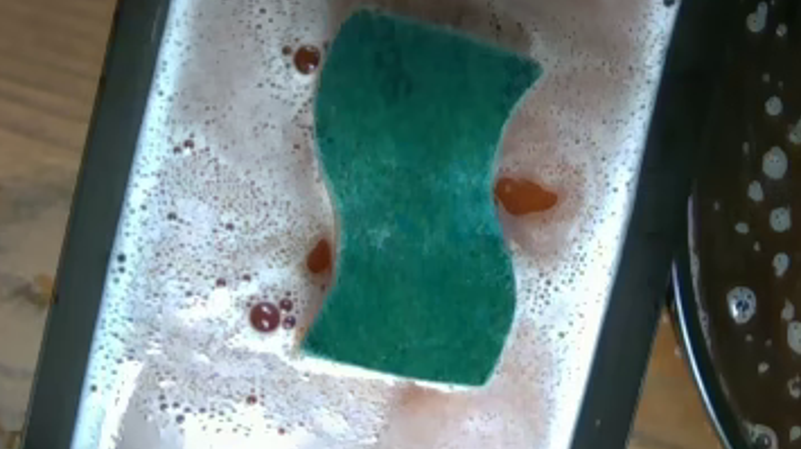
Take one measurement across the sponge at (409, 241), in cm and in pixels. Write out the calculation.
Actual span ≈ 11.4 cm
Edges: (395, 373), (434, 28)
Span in the image = sqrt((434 - 395)^2 + (373 - 28)^2) = 347 px
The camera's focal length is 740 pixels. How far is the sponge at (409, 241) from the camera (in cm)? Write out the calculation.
Distance = focal length * actual span / span in the image = 740 * 11.4 / 347 = 24.3 cm
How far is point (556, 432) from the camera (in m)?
0.279
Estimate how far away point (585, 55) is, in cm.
26.8
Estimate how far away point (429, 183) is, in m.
0.238
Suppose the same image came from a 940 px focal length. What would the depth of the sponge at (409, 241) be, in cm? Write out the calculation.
Distance = focal length * actual span / span in the image = 940 * 11.4 / 347 = 30.9 cm
